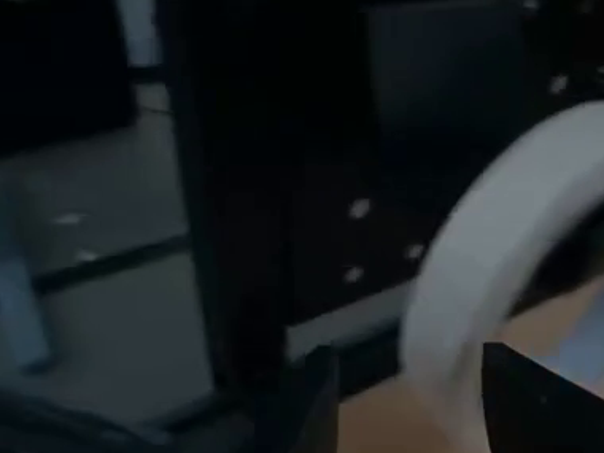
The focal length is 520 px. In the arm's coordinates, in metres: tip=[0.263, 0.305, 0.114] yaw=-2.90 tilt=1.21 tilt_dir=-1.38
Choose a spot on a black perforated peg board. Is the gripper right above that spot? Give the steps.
Black perforated peg board: at (353, 92)
Spot straight below the gripper: below the image
Error right in the image ≈ -0.016 m
Error up in the image ≈ 0.077 m
Image right, in the arm's axes = (cos(yaw), sin(yaw)) = (cos(-2.90), sin(-2.90)) = (-0.971, -0.239)
Image up, in the arm's axes = (-sin(yaw), cos(yaw)) = (0.239, -0.971)
Move = error right × image right + error up × image up = -0.016 × (-0.971, -0.239) + 0.077 × (0.239, -0.971) = (0.034, -0.071) m
Goal = tip + move = (0.263, 0.305) + (0.034, -0.071) = (0.297, 0.234) m
Distance to move = √(0.034² + (-0.071)²) = 0.079 m
Lined up (within 0.02 m)? 0.079 ≥ 0.02, so no
